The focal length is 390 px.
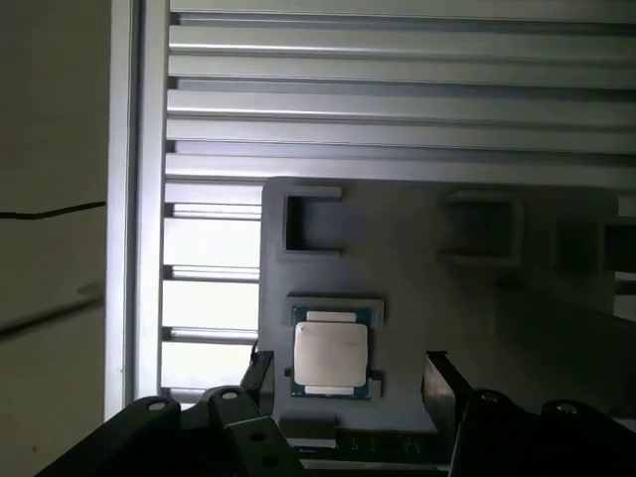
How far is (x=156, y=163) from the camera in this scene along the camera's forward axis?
0.246m

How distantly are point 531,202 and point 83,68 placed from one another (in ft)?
4.033

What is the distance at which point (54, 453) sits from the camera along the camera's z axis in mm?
1130

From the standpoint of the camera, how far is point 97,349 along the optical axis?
110.3cm

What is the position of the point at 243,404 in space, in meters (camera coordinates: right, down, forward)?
(-0.020, 0.042, 0.103)

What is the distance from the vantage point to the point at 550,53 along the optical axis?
0.239 meters

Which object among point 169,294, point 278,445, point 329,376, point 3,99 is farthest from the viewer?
point 3,99

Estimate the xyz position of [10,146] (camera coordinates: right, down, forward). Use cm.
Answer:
(-85.9, -26.9, 108.2)

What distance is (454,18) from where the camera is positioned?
24.0 cm

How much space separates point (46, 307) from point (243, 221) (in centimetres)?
113.4

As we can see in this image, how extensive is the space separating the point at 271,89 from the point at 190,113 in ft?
0.175

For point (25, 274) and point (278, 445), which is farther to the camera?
point (25, 274)

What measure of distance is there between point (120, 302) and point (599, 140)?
31.6 cm

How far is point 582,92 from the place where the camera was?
24.0cm

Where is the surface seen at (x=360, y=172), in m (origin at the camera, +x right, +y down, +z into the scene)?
(0.025, -0.044, 0.243)

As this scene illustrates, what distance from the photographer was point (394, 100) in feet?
0.794

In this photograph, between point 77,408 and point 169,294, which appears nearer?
point 169,294

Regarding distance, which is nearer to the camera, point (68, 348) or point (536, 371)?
point (536, 371)

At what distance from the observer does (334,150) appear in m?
0.245

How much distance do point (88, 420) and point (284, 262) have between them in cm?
119.7

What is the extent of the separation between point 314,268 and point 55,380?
47.69 inches

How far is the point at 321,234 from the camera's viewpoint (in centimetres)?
23.9

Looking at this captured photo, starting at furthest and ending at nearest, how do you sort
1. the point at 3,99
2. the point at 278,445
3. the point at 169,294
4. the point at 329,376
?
1. the point at 3,99
2. the point at 169,294
3. the point at 329,376
4. the point at 278,445
